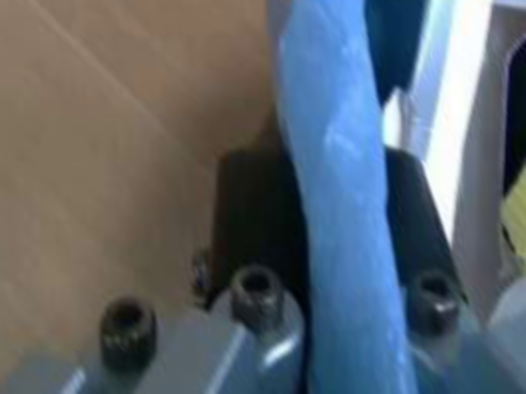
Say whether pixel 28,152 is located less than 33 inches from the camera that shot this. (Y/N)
Y
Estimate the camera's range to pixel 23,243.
13.6 inches.
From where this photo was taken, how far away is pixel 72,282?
Estimated at 13.5 inches.
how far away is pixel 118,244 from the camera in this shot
The camera is 13.6 inches from pixel 118,244.
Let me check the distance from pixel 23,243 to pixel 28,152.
The distance is about 1.5 inches.
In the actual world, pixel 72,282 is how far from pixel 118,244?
Close to 1.1 inches.
